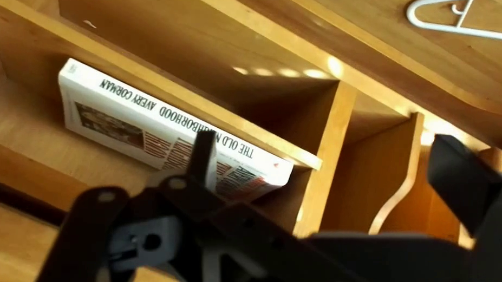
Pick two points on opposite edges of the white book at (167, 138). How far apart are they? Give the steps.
Real span ≈ 17.7 cm
Edges: (59, 88), (276, 189)
Apparent span = √((276 - 59)² + (189 - 88)²) = 239 px
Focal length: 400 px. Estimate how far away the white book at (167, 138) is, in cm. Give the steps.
Distance from the camera = focal length · real span / apparent span = 400 · 17.7 / 239 = 29.6 cm
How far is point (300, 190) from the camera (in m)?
0.293
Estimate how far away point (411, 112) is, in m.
0.348
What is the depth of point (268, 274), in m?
0.076
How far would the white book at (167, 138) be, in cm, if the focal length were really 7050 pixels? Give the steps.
Distance from the camera = focal length · real span / apparent span = 7050 · 17.7 / 239 = 522.1 cm
